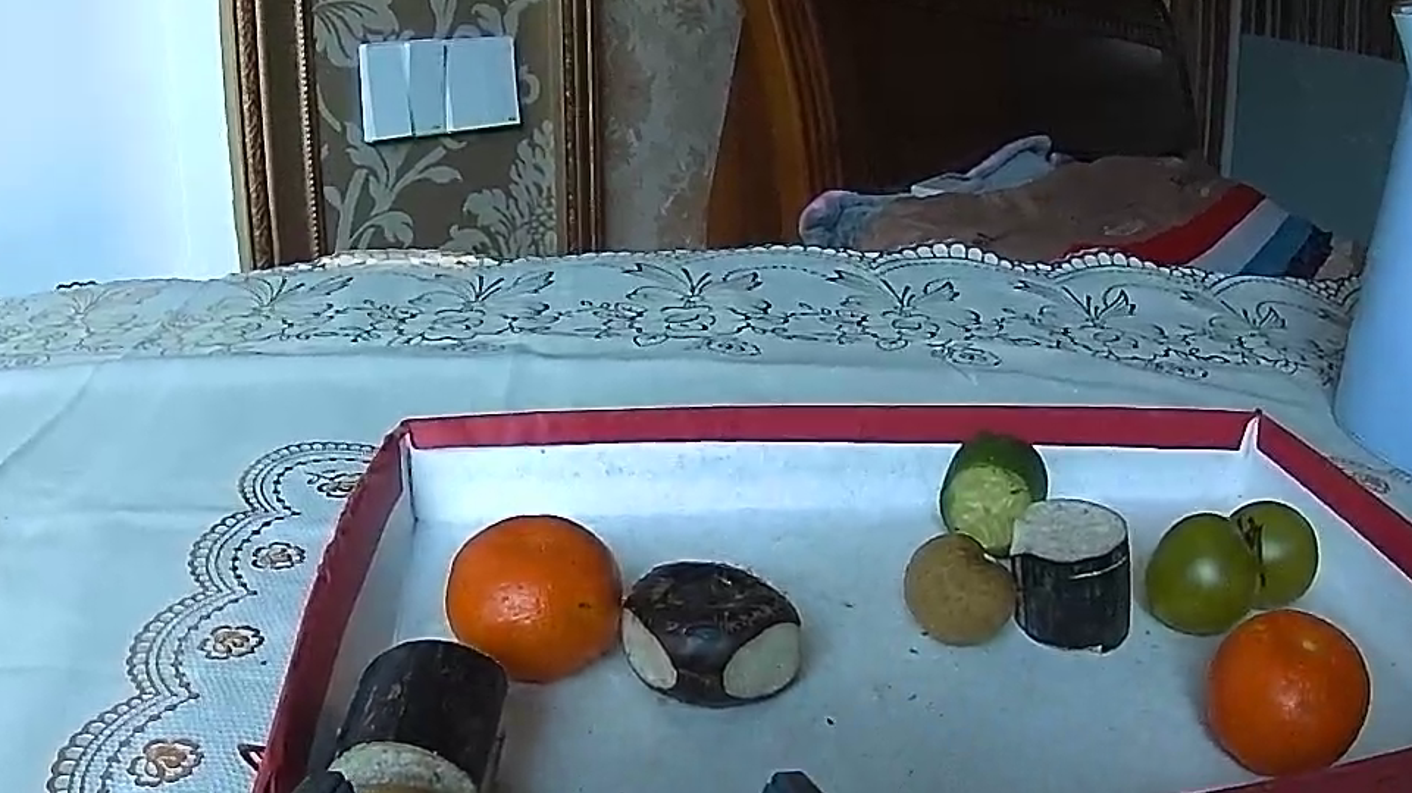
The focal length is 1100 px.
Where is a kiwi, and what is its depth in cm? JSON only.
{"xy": [958, 596], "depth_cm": 27.5}
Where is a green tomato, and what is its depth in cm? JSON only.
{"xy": [1204, 570], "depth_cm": 26.5}
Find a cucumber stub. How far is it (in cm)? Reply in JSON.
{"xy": [992, 485], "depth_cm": 31.1}
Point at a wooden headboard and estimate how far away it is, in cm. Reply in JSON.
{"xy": [902, 47], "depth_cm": 133.5}
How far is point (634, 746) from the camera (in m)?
0.25
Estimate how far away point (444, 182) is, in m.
1.00
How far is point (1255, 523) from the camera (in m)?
0.28
